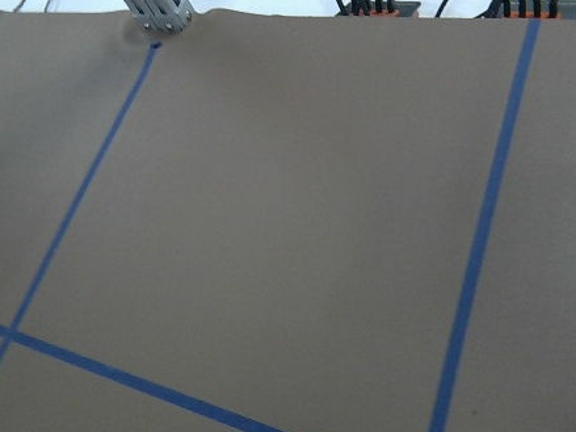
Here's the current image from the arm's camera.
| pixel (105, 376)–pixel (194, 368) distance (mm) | 85 |
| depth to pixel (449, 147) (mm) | 510 |
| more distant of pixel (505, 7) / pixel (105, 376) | pixel (505, 7) |
